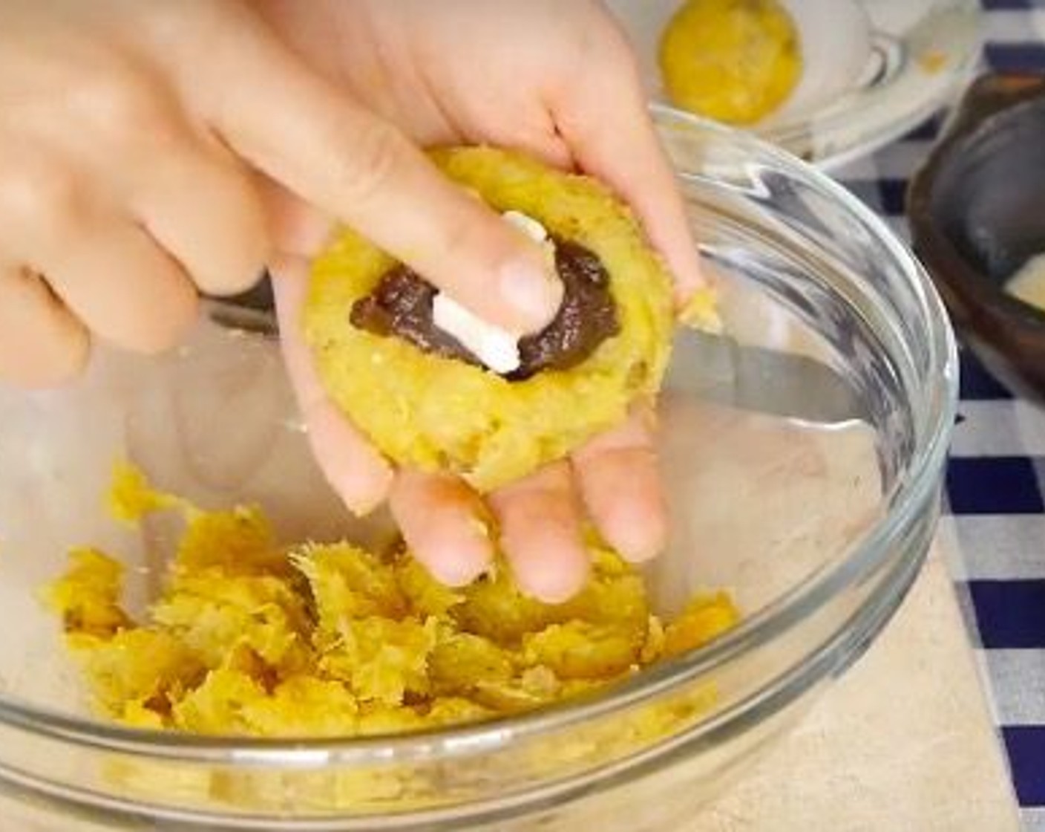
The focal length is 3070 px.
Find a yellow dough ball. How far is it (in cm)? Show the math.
Location: (469, 393)
Opposite edges: (338, 405), (663, 267)
Apparent span = √((663 - 338)² + (405 - 267)²) = 353 px
Actual span ≈ 7.9 cm
Distance from the camera = focal length · actual span / apparent span = 3070 · 7.9 / 353 = 68.7 cm
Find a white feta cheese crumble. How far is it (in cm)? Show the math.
Location: (478, 329)
Opposite edges: (473, 353), (522, 214)
Apparent span = √((522 - 473)² + (353 - 214)²) = 147 px
Actual span ≈ 3.2 cm
Distance from the camera = focal length · actual span / apparent span = 3070 · 3.2 / 147 = 66.8 cm
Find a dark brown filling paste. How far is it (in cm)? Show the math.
Location: (536, 348)
Opposite edges: (350, 317), (616, 313)
Apparent span = √((616 - 350)² + (317 - 313)²) = 266 px
Actual span ≈ 5.8 cm
Distance from the camera = focal length · actual span / apparent span = 3070 · 5.8 / 266 = 66.9 cm
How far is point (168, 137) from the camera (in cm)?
63.5
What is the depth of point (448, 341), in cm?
66.9
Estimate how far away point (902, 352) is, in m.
0.73
